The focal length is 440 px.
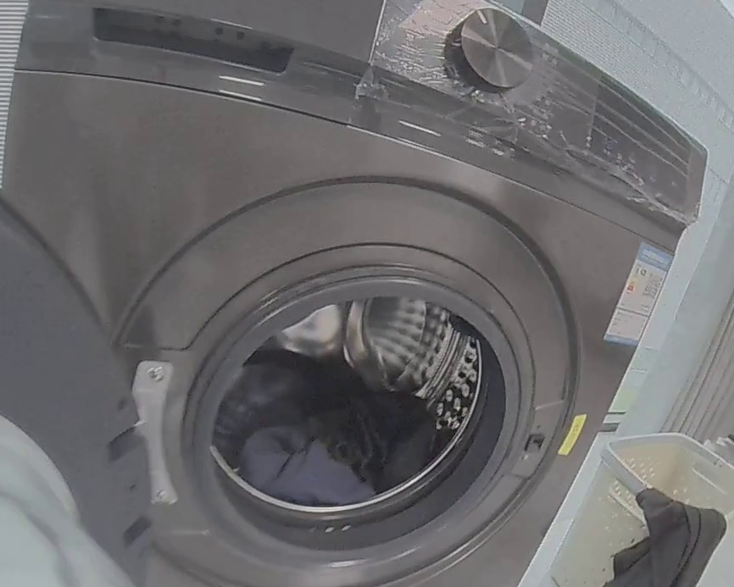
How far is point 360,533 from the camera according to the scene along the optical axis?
450 mm

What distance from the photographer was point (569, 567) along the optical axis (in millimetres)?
731

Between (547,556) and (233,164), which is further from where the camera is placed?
(547,556)

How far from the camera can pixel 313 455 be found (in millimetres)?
536

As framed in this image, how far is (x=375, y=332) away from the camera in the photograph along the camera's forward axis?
25.14 inches

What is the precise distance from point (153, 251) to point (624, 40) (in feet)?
4.68

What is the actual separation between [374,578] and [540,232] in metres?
0.41

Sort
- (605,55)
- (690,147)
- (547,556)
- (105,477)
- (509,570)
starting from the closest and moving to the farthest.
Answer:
(105,477) < (690,147) < (509,570) < (547,556) < (605,55)

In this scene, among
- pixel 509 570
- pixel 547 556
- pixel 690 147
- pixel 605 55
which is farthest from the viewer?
pixel 605 55

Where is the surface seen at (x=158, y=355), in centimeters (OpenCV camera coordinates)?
(-15.2, 4.0, 30.8)

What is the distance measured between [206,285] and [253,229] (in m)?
0.05

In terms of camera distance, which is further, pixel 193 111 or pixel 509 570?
pixel 509 570

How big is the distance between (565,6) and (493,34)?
1.06 metres

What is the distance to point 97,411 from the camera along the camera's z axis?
230 millimetres

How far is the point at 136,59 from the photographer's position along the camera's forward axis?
24.2 centimetres

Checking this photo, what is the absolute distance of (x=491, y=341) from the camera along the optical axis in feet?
1.25

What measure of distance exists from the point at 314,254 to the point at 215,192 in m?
0.08

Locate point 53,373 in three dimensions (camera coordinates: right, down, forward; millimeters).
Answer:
(-157, 33, 197)

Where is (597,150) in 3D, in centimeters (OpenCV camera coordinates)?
(18.7, -12.7, 33.6)

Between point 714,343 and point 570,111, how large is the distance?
61.35 inches

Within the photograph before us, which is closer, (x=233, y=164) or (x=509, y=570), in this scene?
(x=233, y=164)

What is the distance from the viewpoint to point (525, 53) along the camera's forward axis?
0.29 m

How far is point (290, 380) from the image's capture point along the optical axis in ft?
2.12
